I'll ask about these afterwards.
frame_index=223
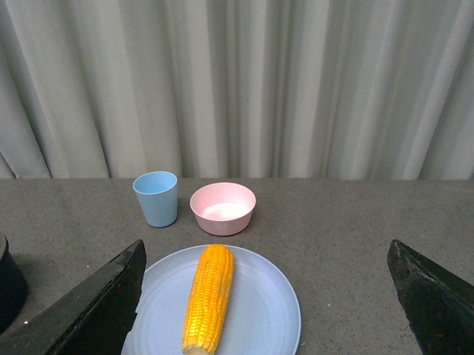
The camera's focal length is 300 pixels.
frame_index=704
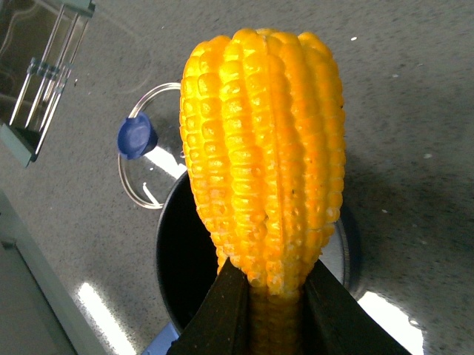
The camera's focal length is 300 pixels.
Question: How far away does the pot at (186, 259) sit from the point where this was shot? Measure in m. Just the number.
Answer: 0.274

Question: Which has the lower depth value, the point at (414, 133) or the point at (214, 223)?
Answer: point at (214, 223)

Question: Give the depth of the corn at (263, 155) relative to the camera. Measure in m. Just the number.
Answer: 0.074

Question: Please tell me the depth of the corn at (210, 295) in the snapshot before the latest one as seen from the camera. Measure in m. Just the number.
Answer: 0.358

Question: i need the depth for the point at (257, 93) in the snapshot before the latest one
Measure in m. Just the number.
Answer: 0.614

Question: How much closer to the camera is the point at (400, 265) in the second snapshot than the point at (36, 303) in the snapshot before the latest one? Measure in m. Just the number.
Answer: 0.177

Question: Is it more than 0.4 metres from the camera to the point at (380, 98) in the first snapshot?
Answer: yes

